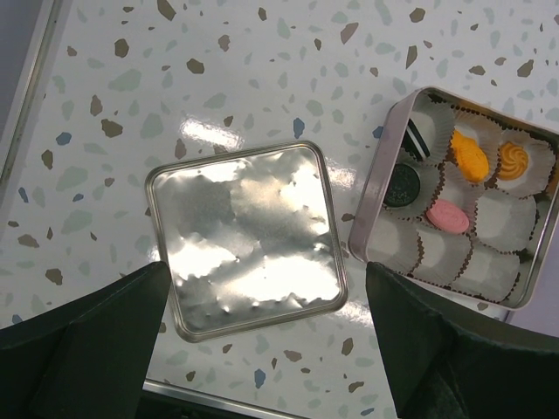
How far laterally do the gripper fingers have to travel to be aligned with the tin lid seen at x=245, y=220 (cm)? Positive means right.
-3.2

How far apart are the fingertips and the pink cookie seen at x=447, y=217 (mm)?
263

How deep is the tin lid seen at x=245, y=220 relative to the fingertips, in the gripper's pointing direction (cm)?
15.3

